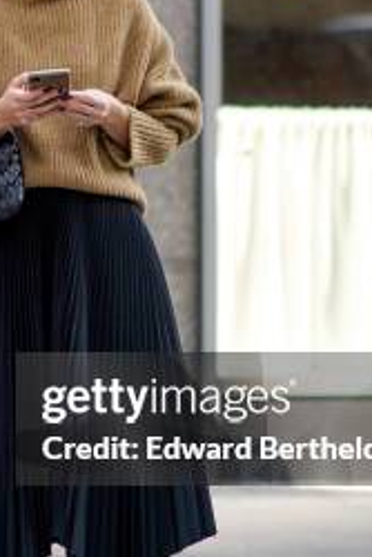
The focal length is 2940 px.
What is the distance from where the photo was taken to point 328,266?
12341mm

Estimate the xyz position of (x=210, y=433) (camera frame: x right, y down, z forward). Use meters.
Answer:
(0.06, 0.36, 6.77)

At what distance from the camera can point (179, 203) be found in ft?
38.9

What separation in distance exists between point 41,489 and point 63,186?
26.4 inches

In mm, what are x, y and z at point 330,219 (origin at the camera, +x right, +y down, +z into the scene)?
(608, -248, 12358)

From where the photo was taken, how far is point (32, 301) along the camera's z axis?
652 centimetres

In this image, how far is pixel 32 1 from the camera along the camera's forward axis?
21.6 feet

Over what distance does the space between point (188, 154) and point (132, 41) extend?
17.3ft

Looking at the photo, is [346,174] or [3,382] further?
[346,174]

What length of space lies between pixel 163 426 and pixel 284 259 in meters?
5.80

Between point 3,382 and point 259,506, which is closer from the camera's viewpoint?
point 3,382

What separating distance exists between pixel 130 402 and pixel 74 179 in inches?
20.1

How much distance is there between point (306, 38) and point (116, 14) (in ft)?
18.2

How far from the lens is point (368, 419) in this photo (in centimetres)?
1203

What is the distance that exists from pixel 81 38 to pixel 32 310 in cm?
62

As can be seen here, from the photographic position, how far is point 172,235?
38.9 feet

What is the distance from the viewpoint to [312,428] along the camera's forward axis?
12.2 m

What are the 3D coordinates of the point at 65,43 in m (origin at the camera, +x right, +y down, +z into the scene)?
(-0.27, -0.53, 6.55)

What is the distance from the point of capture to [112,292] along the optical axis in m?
6.53

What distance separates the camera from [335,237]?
40.6 ft
